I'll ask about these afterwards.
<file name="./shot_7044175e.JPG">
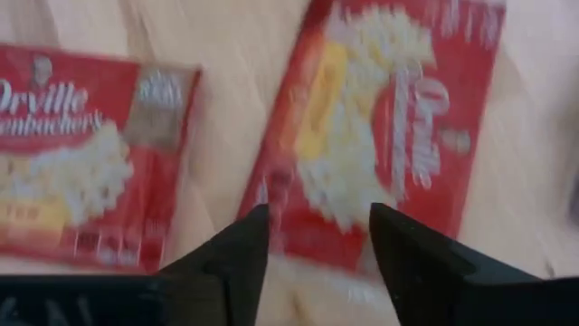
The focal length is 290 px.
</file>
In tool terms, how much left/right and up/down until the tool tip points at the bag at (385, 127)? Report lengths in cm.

3.6 cm right and 2.2 cm up

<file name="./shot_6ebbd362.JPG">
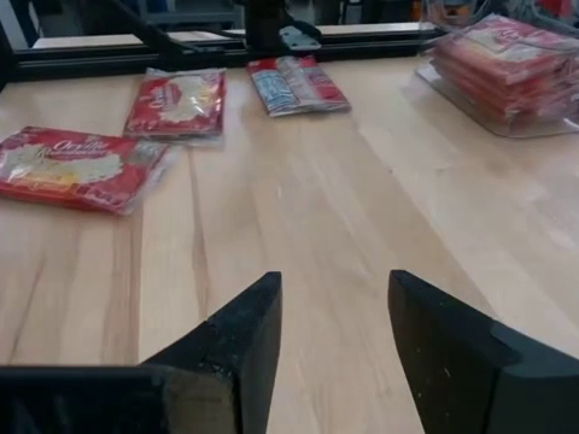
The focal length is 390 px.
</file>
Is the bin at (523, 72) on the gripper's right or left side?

Right

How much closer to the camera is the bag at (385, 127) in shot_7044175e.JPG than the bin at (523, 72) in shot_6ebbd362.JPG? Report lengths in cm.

26.7 cm

